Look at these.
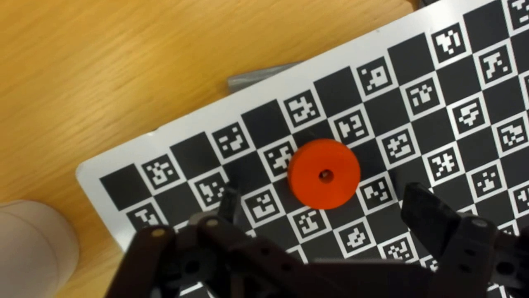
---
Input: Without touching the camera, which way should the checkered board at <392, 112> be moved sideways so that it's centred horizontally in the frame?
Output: left
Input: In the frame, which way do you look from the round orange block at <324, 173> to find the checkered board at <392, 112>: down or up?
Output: up
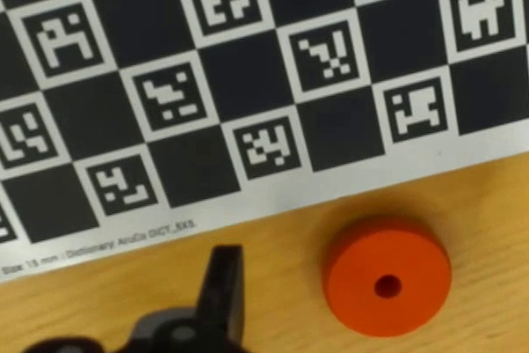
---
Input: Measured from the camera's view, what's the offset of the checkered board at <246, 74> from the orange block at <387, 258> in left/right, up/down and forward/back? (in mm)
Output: 38 left; 48 up; 21 back
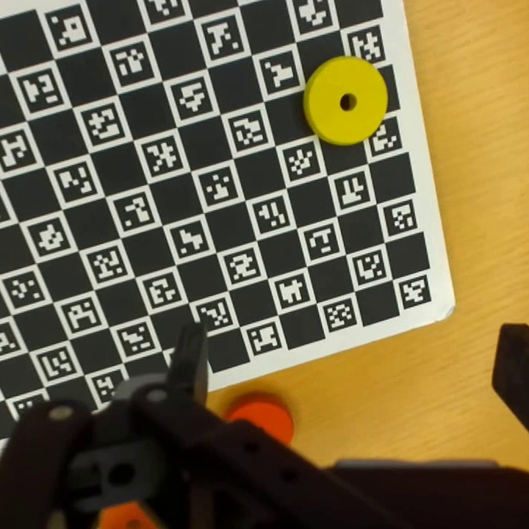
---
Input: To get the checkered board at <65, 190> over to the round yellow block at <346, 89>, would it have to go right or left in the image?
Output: right
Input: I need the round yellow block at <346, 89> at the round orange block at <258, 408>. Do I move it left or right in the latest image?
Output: left
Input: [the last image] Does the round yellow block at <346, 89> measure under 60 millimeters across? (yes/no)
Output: Yes
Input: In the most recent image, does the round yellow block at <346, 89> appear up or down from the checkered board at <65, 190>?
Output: up
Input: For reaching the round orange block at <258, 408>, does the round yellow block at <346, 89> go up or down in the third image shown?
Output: down
